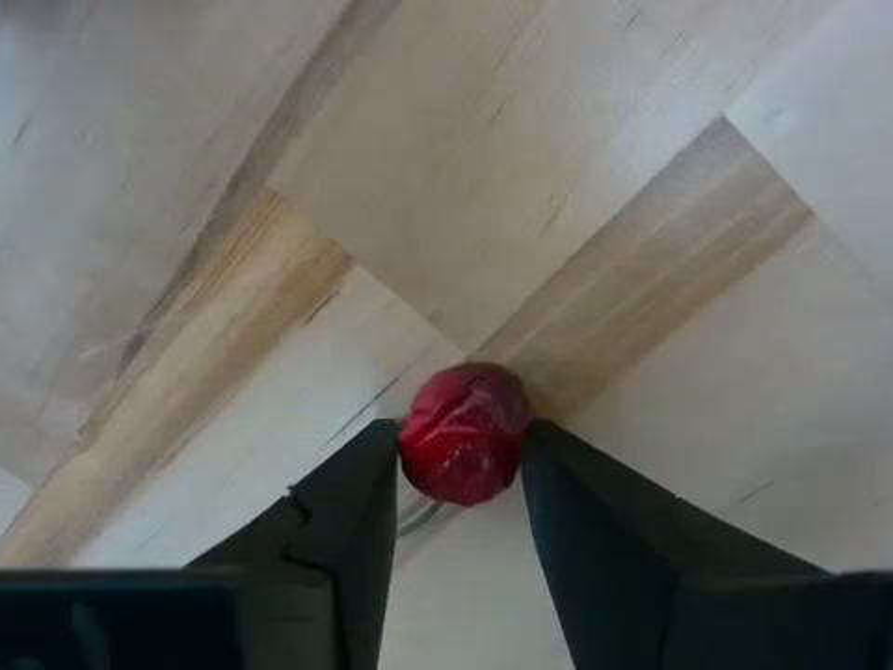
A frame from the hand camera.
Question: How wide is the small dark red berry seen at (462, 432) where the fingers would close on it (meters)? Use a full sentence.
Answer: The small dark red berry seen at (462, 432) is roughly 0.019 meters across.

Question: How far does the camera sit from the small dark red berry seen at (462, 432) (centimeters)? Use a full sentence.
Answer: The distance from the camera to the small dark red berry seen at (462, 432) is 9.2 centimeters.

